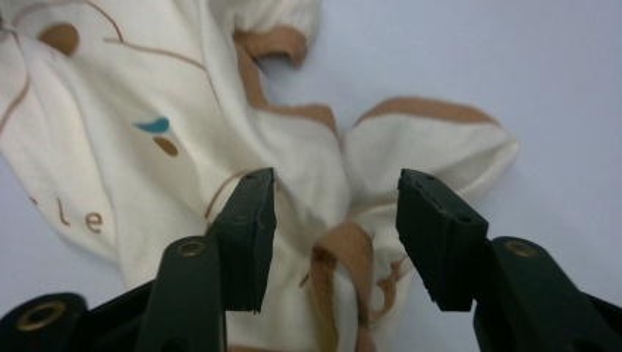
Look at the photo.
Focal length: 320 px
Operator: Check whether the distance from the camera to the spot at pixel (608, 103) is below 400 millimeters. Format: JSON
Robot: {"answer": true}
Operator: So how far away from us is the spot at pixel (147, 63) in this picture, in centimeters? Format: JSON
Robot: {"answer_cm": 13.3}
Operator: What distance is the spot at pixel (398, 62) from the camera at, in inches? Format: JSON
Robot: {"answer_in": 7.0}
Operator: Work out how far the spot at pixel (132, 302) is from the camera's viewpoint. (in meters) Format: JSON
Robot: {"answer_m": 0.061}
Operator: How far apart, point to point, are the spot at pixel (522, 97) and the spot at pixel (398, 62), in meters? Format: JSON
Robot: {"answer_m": 0.071}
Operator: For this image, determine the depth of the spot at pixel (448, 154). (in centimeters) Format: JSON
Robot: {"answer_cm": 15.3}
